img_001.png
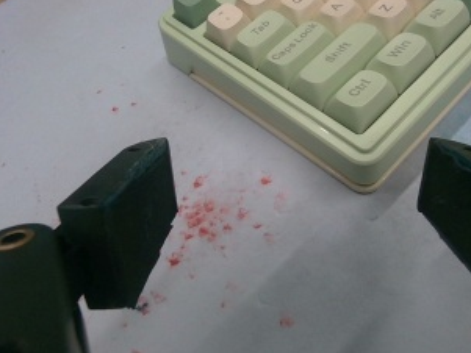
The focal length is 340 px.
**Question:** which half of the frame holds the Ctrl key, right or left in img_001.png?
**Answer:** right

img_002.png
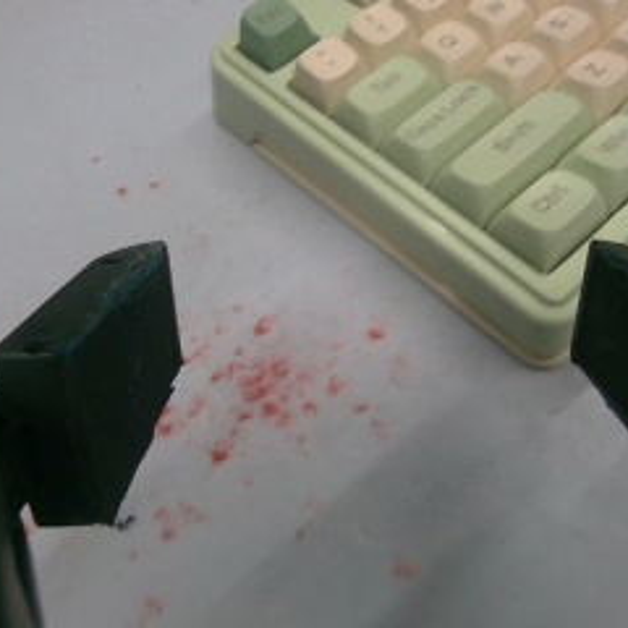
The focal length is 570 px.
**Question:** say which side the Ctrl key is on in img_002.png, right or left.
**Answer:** right

